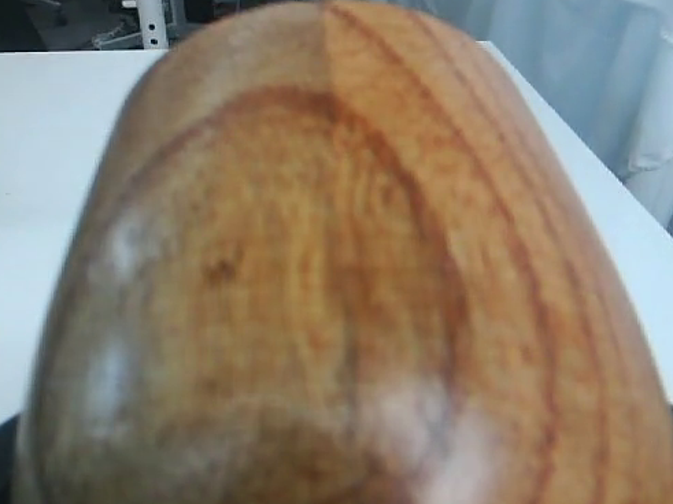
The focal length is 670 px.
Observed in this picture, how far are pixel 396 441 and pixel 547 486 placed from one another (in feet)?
0.052

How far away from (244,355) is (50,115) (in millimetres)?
746

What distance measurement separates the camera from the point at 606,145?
96.2 cm

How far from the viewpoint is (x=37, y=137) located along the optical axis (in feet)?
2.256

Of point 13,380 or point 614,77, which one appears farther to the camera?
point 614,77

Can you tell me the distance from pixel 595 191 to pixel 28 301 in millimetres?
486

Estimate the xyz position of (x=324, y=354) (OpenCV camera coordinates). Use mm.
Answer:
(-1, 10, 64)

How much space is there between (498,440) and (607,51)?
986mm

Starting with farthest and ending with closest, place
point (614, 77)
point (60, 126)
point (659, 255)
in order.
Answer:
point (614, 77)
point (60, 126)
point (659, 255)

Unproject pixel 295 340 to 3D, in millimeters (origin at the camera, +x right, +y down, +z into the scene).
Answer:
(-4, 8, 64)

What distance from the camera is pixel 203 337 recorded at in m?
0.064

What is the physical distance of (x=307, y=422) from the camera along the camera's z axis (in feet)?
0.203

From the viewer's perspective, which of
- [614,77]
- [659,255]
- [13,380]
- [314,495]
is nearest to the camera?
[314,495]

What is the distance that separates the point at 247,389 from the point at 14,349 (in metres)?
0.436

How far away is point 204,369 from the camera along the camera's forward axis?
2.51 inches

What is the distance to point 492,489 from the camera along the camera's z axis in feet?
0.208

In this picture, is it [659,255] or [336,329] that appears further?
[659,255]

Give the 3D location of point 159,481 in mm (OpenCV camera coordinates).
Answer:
(-16, 21, 63)

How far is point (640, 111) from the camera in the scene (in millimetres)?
854

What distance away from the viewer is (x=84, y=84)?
79.9cm

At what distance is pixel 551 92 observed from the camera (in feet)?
3.604

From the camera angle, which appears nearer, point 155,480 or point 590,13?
point 155,480
